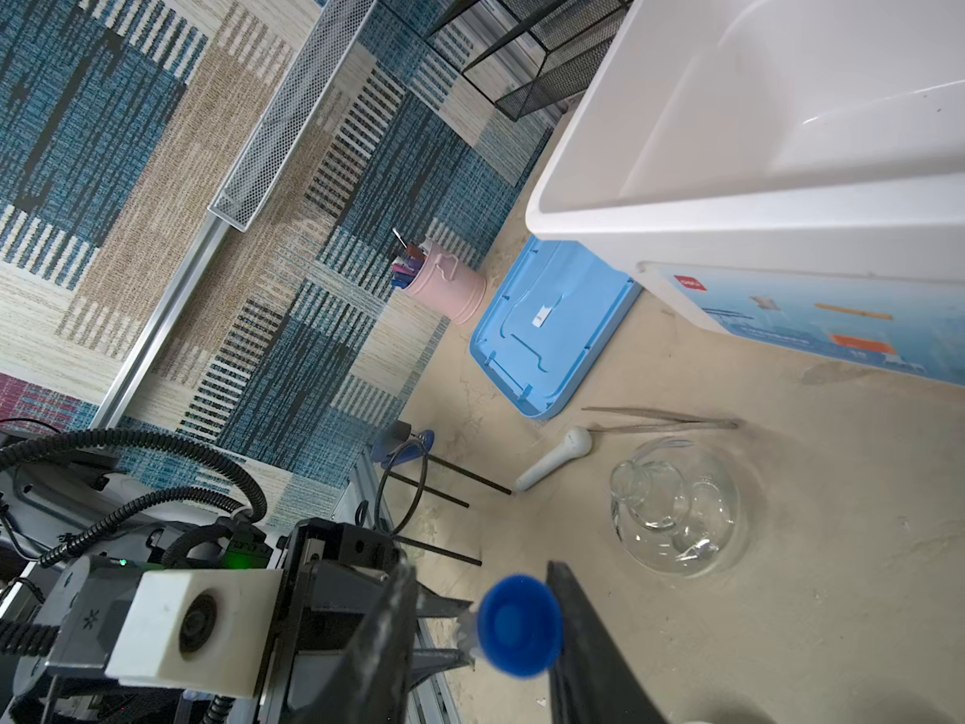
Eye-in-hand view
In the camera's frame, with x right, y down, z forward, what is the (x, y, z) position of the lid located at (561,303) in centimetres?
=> [9.8, -6.1, 49.4]
